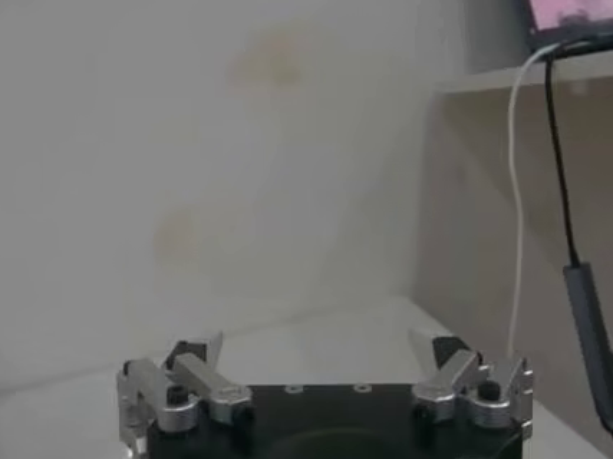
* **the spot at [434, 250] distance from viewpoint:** 64.7 cm
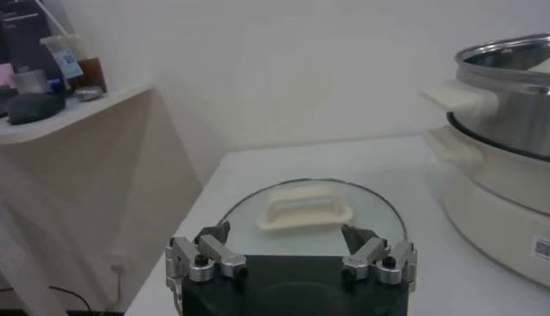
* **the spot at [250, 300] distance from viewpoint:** 12.5 cm
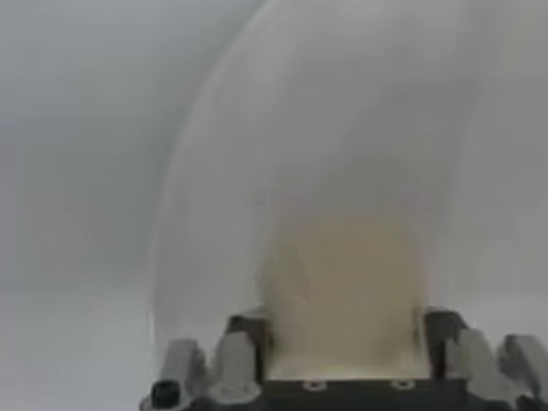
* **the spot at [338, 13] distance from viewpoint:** 22.0 cm
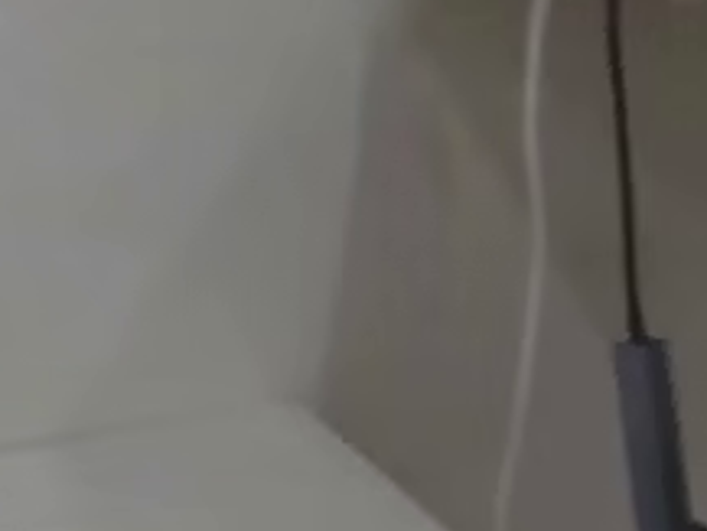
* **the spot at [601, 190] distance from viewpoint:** 75.0 cm
